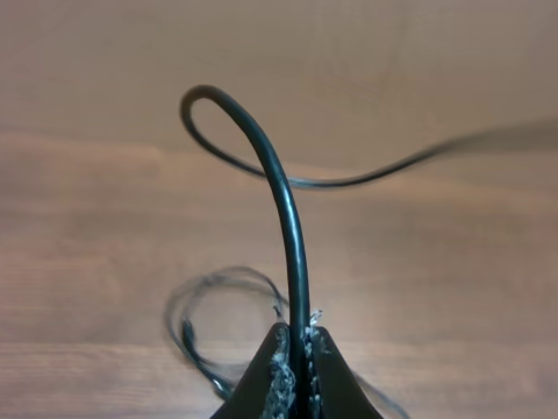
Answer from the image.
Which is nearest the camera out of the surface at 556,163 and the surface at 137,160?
surface at 137,160
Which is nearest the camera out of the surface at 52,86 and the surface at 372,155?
surface at 52,86
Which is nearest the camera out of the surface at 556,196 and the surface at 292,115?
surface at 292,115
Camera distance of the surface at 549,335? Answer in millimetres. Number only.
559
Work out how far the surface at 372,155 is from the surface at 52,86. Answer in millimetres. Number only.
569
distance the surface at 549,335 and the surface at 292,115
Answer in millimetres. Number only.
555
